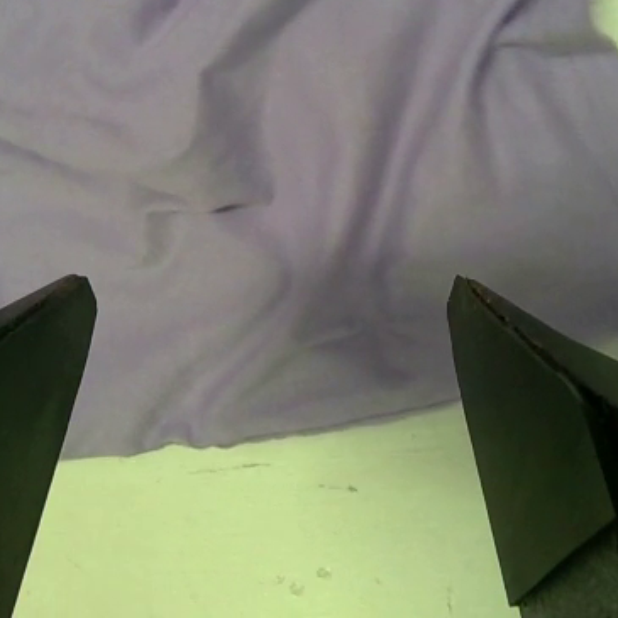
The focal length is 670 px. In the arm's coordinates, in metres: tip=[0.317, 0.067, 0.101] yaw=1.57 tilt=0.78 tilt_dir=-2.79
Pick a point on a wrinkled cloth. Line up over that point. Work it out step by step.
Wrinkled cloth: at (264, 110)
Going straight down, the gripper lands at: (363, 229)
Gap right in the image ≈ -0.036 m
Gap up in the image ≈ 0.040 m
Image right, in the arm's axes = (cos(yaw), sin(yaw)) = (cos(1.57), sin(1.57)) = (0.001, 1.000)
Image up, in the arm's axes = (-sin(yaw), cos(yaw)) = (-1.000, 0.001)
Move = gap right · image right + gap up · image up = -0.036 · (0.001, 1.000) + 0.040 · (-1.000, 0.001) = (-0.040, -0.036) m
New position = tip + move = (0.317, 0.067) + (-0.040, -0.036) = (0.277, 0.031) m
Distance to move = √((-0.040)² + (-0.036)²) = 0.054 m
Lined up before moving (within 0.02 m)? 0.054 ≥ 0.02, so no
